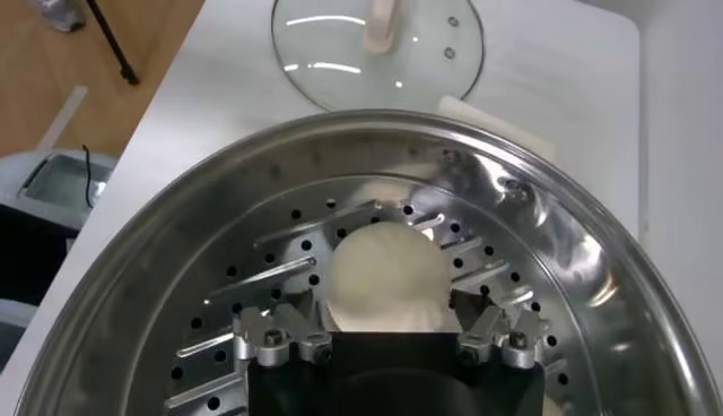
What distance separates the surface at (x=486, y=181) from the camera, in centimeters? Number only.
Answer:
23.3
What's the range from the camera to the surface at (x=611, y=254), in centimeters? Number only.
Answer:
19.1
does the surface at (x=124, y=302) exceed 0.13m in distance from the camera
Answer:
yes
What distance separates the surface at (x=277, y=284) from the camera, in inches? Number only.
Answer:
9.3
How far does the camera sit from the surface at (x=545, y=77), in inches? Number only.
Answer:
19.8
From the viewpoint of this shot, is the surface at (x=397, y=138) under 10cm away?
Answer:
no
